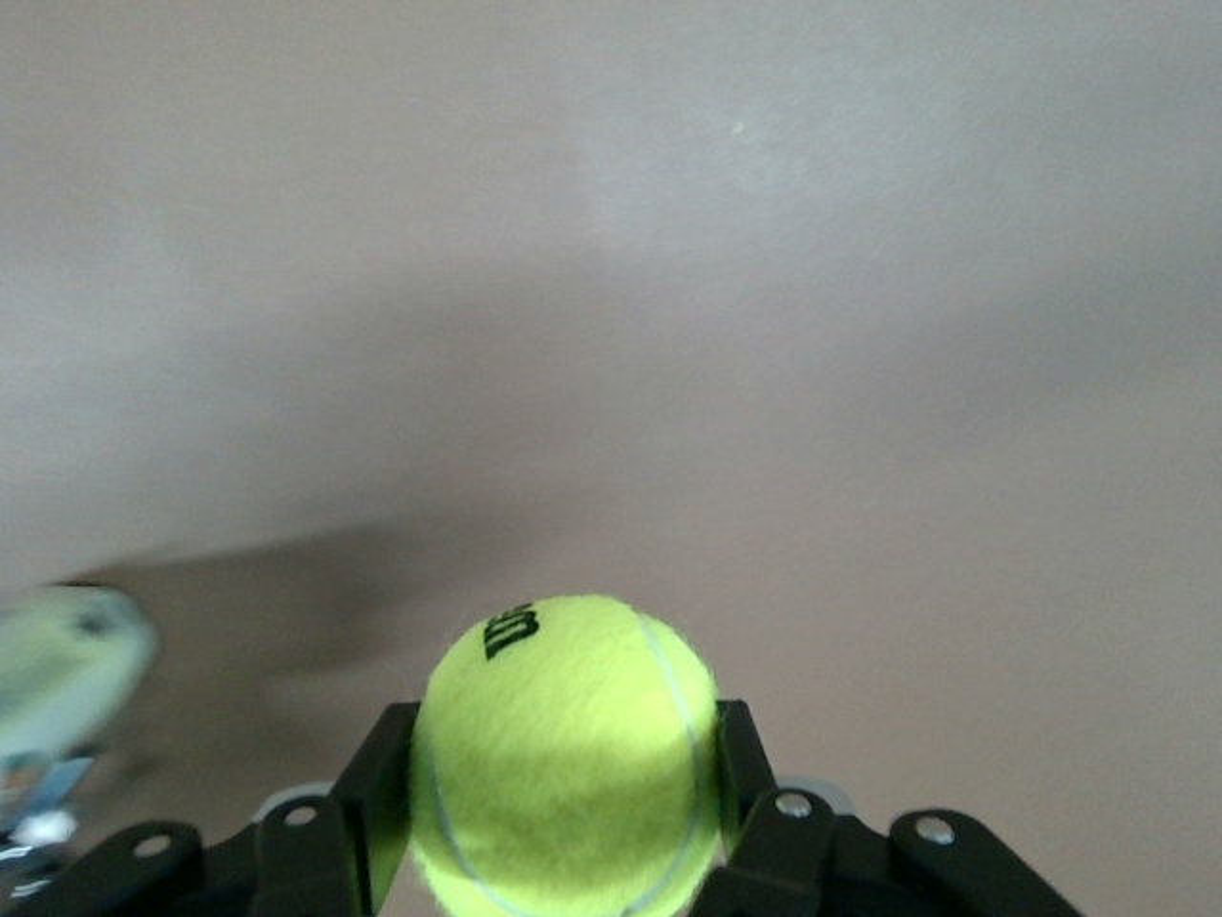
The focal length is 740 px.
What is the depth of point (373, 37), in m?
0.34
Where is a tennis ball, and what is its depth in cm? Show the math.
Pixel: (566, 736)
Edge pixels: (411, 756), (715, 756)
Size in the image = 715 - 411 = 304 px
True size ≈ 5.6 cm
Distance = focal length · true size / size in the image = 740 · 5.6 / 304 = 13.6 cm
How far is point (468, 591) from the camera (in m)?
0.42
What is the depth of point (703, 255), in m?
0.37
